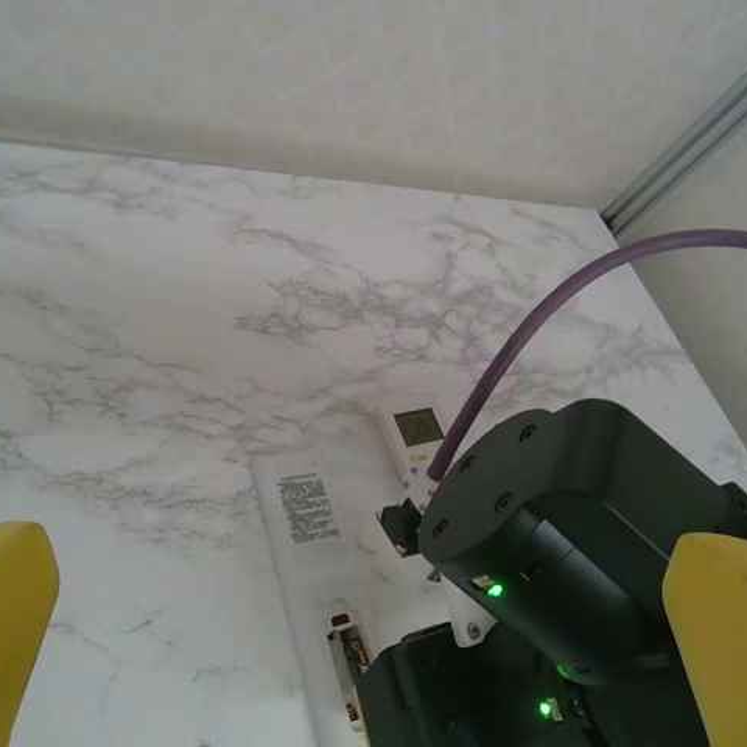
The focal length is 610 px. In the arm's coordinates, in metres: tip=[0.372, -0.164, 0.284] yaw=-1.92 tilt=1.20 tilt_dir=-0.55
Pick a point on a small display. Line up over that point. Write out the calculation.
Small display: at (417, 427)
Spot straight below the gripper: (117, 728)
Error right in the picture ≈ 0.168 m
Error up in the picture ≈ 0.206 m
Picture right, in the arm's axes = (cos(yaw), sin(yaw)) = (cos(-1.92), sin(-1.92)) = (-0.342, -0.940)
Picture up, in the arm's axes = (-sin(yaw), cos(yaw)) = (0.940, -0.342)
Move = error right × picture right + error up × picture up = 0.168 × (-0.342, -0.940) + 0.206 × (0.940, -0.342) = (0.136, -0.228) m
Target = tip + move = (0.372, -0.164) + (0.136, -0.228) = (0.508, -0.392) m
Length of the move = √(0.136² + (-0.228)²) = 0.265 m
Lined up before moving (within 0.02 m)? 0.265 ≥ 0.02, so no
